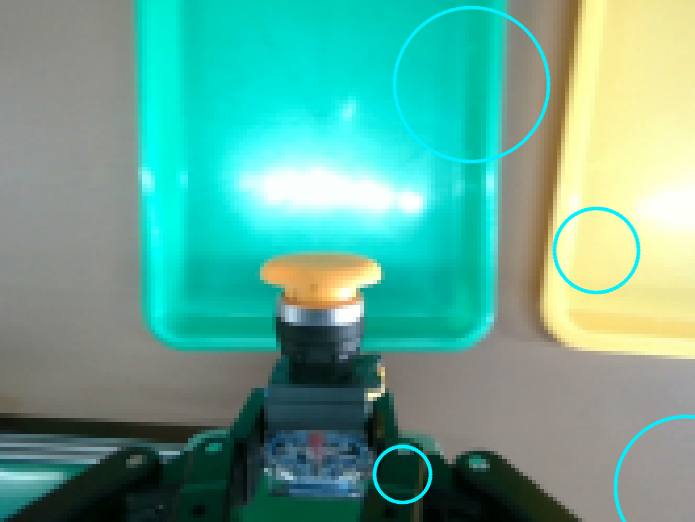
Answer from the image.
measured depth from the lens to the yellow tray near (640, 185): 32.6 centimetres
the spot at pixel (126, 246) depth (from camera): 31.7 centimetres
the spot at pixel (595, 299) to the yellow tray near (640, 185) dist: 9.6 centimetres
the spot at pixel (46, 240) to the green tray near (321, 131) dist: 22.4 centimetres
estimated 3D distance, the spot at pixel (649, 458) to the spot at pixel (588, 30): 34.3 centimetres
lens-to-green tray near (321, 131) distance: 31.6 centimetres
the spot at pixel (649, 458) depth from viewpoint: 34.9 centimetres
